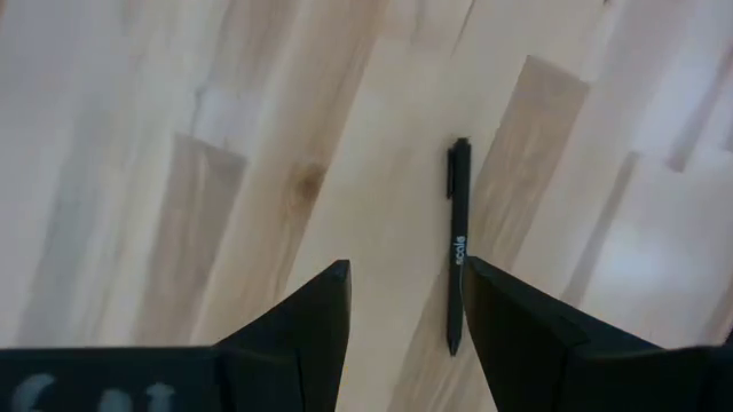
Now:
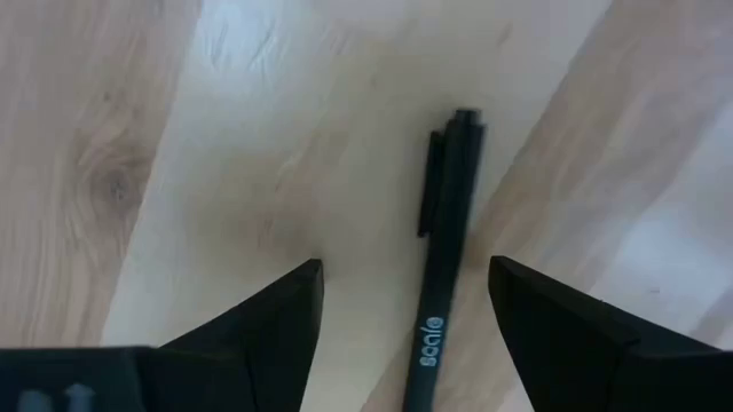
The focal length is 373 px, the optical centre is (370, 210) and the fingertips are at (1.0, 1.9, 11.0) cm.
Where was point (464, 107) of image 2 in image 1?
[460, 137]
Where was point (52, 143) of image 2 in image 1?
[282, 167]
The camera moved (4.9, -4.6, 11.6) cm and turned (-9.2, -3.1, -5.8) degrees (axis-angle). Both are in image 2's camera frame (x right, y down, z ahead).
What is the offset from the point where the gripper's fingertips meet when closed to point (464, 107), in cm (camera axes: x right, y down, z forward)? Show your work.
In image 1: (460, 137)
Lens distortion: small, but there's too little parallax to triangulate reliably
Depth ~ 10.1 cm
Right of the camera = (x - centre x) * depth / focal length = (464 - 370) * 10.1 / 373 = 2.5 cm
Down from the camera = (y - centre y) * depth / focal length = (107 - 210) * 10.1 / 373 = -2.8 cm
From the fingertips = (right, down, depth) - fingertips = (2.5, -2.8, 10.1) - (1.0, 1.9, 11.0) = (1.5, -4.7, -0.9) cm
Is that point where the fingertips would close? no
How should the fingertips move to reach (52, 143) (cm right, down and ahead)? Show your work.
In image 1: (282, 167)
Lens distortion: small
Without the rotation = (282, 167) rotated by (9.2, 3.1, 5.8) degrees = (308, 98)
Shift in x = 308 - 52 = 256 px
Pixels from centre = 308 - 370 = -62 px
Depth = (focal length * move right - pixels from centre * move ahead) / shift = (373 * 4.9 - (-62) * 11.6) / 256 = (1827.7 - (-719.2)) / 256 = 2546.9 / 256 = 9.9 cm
Right of the camera = (x - centre x) * depth / focal length = (52 - 370) * 9.9 / 373 = -8.4 cm
Down from the camera = (y - centre y) * depth / focal length = (143 - 210) * 9.9 / 373 = -1.8 cm
From the fingertips = (right, down, depth) - fingertips = (-8.4, -1.8, 9.9) - (1.0, 1.9, 11.0) = (-9.4, -3.7, -1.1) cm
Is that point where the fingertips would close? no
